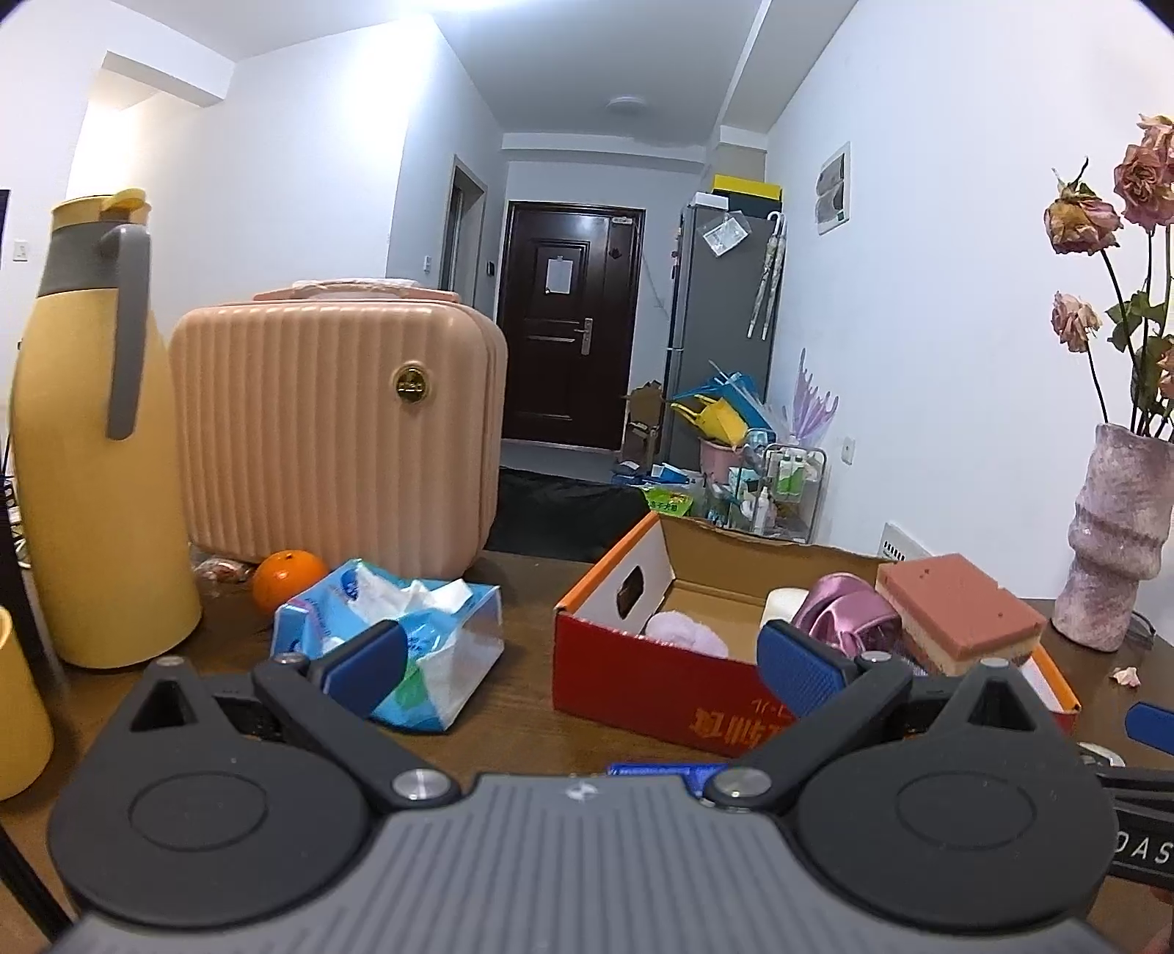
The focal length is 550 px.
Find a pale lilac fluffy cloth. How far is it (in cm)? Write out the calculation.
Position in the image: (687, 632)
Opposite edges: (646, 621), (724, 642)
Size in pixels = √((724 - 646)² + (642 - 621)²) = 81 px
True size ≈ 4.8 cm
Distance = focal length · true size / size in pixels = 550 · 4.8 / 81 = 32.6 cm
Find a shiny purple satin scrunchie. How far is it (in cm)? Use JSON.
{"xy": [852, 613], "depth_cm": 27.4}
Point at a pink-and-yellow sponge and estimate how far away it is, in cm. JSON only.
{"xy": [954, 613], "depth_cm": 24.6}
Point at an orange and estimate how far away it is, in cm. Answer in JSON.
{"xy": [288, 578], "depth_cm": 34.6}
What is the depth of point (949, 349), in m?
1.098
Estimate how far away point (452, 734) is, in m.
0.285
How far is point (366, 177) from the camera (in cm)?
225.1
